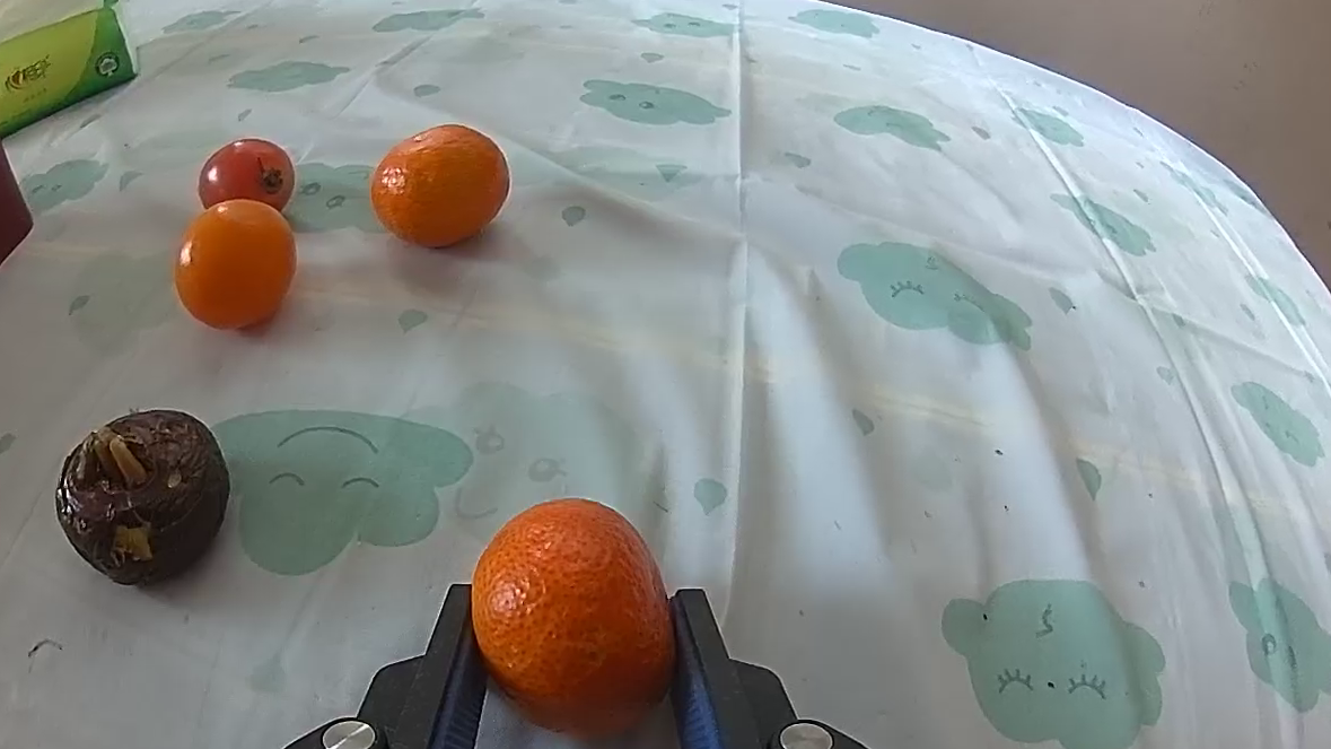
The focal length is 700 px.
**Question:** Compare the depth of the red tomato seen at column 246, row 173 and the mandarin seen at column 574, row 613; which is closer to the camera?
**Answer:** The mandarin.

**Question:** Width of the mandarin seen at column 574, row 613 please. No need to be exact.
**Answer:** 1 inch.

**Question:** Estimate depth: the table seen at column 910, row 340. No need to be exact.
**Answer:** 7 inches.

